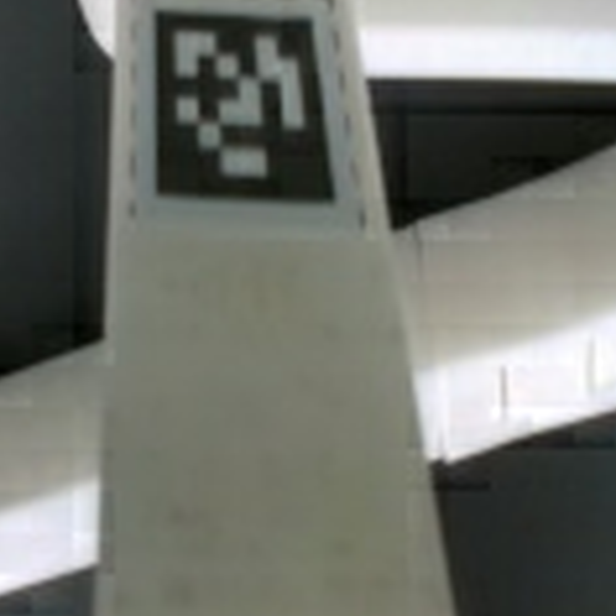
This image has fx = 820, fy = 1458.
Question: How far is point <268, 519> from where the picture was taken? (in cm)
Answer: I'd say 7.3 cm.

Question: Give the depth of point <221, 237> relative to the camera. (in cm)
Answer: 8.7 cm or so.

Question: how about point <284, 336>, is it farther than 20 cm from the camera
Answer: No

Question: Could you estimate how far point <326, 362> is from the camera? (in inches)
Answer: That's 3.2 in.

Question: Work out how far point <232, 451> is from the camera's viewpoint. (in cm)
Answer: Approximately 7.5 cm.

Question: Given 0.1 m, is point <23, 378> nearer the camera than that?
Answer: No

